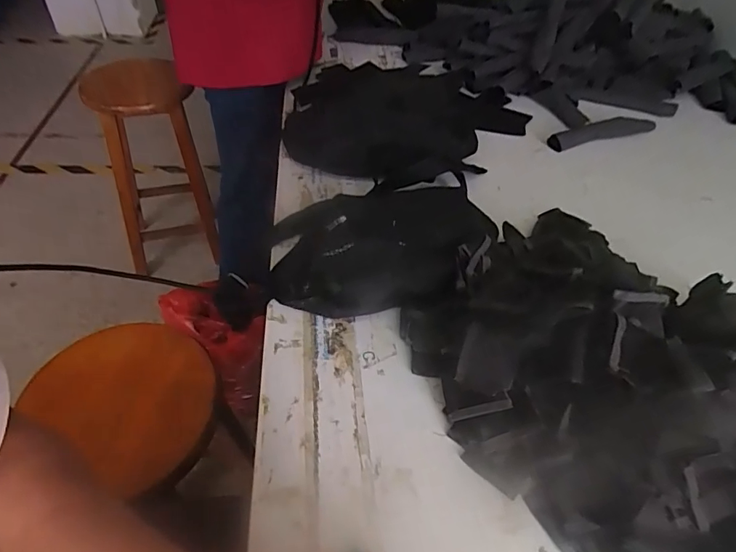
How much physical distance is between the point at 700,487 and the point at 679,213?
464 mm

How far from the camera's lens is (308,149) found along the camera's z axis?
0.757 m

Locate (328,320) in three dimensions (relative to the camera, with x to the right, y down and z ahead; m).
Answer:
(-0.043, 0.047, 0.495)

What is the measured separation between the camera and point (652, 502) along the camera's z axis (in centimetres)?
36.0

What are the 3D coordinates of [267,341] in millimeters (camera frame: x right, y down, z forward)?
(-105, 68, 475)

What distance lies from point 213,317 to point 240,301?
715mm

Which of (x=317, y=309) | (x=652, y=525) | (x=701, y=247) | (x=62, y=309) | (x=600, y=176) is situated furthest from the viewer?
(x=62, y=309)

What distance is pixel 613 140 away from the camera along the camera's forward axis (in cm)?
77.8

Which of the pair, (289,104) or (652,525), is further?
(289,104)

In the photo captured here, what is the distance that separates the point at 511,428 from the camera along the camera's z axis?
1.272 feet

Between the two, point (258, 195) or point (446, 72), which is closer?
point (446, 72)

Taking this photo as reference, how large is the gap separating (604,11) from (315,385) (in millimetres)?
843

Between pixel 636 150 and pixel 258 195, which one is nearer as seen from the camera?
pixel 636 150

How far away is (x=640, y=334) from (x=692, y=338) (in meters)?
0.045

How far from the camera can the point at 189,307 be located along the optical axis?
1192 mm

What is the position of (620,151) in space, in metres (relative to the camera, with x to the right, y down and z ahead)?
(0.387, -0.192, 0.766)

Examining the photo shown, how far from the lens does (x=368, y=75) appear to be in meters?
0.813

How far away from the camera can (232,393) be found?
116.8 centimetres

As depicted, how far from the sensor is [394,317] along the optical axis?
497mm

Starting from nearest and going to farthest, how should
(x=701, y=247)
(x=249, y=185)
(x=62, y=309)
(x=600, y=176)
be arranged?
(x=701, y=247) → (x=600, y=176) → (x=249, y=185) → (x=62, y=309)

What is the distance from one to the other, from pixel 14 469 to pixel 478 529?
1.061ft

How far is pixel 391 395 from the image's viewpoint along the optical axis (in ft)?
1.455

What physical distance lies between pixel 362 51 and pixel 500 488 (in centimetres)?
93.3
